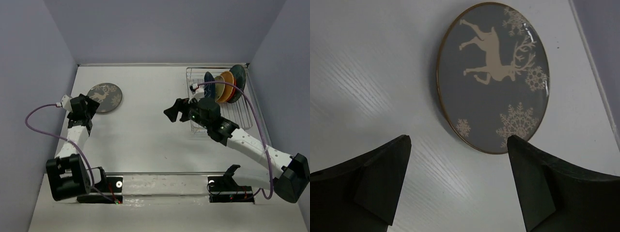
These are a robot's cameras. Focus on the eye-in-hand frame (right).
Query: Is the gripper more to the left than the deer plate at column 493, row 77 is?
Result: Yep
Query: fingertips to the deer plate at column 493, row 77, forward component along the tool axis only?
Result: The deer plate at column 493, row 77: 5in.
